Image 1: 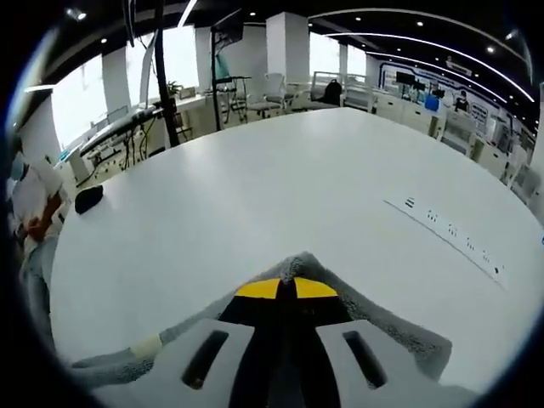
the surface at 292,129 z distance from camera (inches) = 18
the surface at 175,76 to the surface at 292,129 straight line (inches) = 171
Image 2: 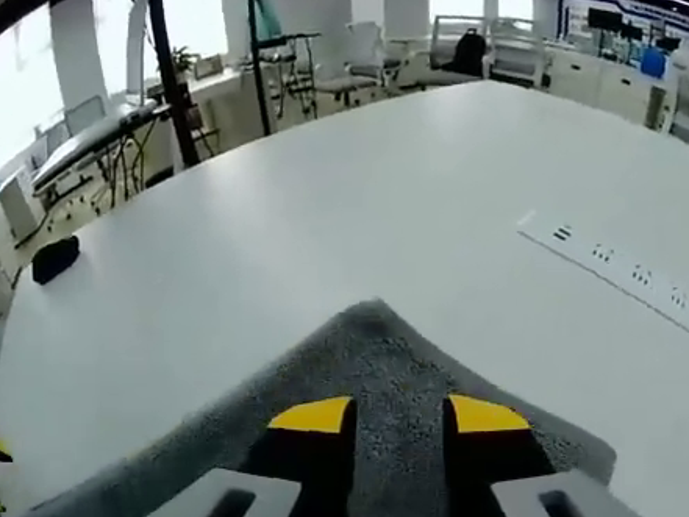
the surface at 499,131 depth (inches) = 18
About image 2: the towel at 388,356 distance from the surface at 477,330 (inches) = 2
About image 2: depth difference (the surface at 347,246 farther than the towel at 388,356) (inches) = 4
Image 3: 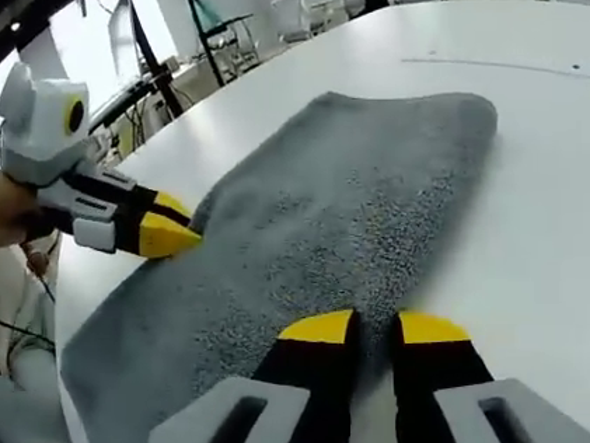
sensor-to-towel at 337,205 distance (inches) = 7
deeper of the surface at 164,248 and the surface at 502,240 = surface at 164,248
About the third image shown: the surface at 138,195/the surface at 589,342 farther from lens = surface at 138,195
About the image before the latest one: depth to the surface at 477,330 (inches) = 8
